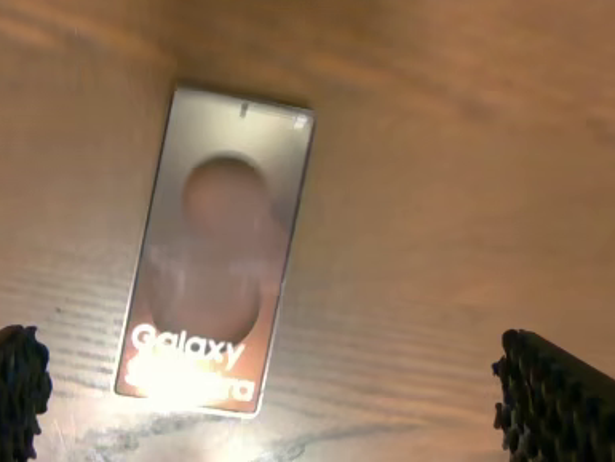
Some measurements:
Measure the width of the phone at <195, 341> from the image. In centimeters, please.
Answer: Best guess: 7.5 cm.
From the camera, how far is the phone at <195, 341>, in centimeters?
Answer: I'd estimate 26.8 cm.
